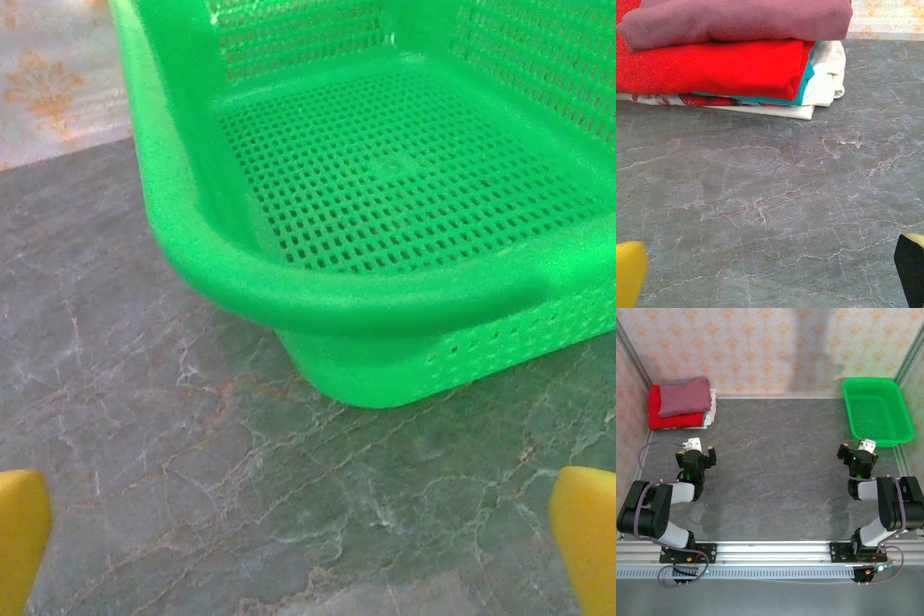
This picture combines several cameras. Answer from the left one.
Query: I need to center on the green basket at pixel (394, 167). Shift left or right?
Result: right
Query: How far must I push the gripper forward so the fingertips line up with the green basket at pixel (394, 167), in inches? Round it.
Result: Roughly 10 inches ahead of the tips.
